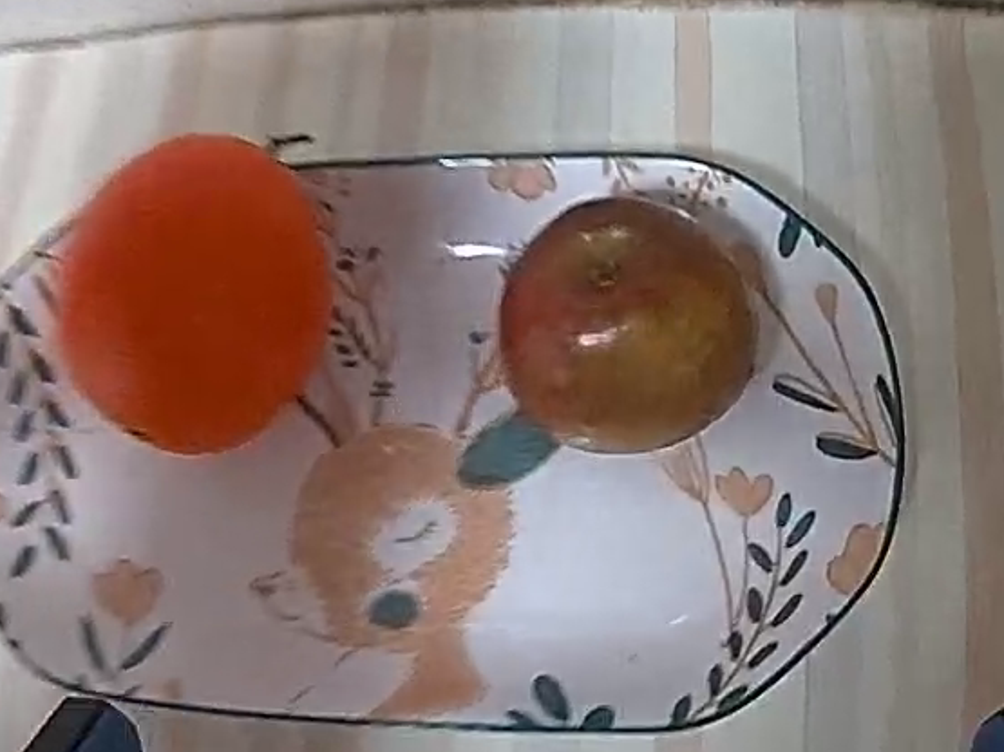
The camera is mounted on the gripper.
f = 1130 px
If this photo were rotated a quarter turn clockwise, which part would the large orange at x=194, y=291 end up in, bottom or top? Answer: Top.
True or false: from the camera, it is false that the red apple is left of the large orange at x=194, y=291? Answer: True.
